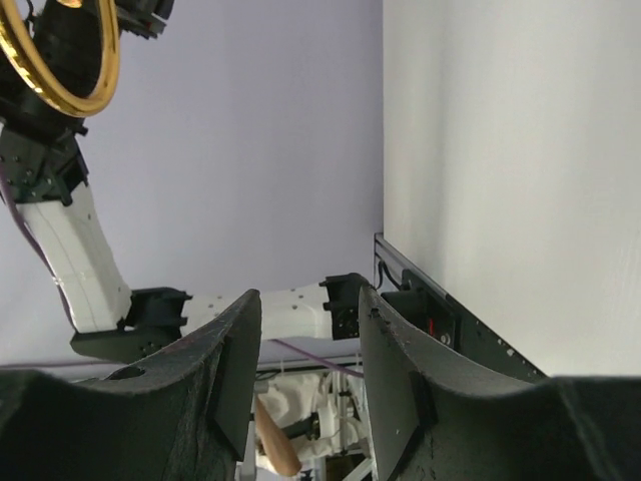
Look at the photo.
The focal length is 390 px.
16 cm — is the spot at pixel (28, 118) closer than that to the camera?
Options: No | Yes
No
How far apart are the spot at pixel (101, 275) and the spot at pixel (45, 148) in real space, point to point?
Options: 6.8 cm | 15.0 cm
15.0 cm
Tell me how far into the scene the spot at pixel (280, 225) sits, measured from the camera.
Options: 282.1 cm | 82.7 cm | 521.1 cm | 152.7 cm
82.7 cm
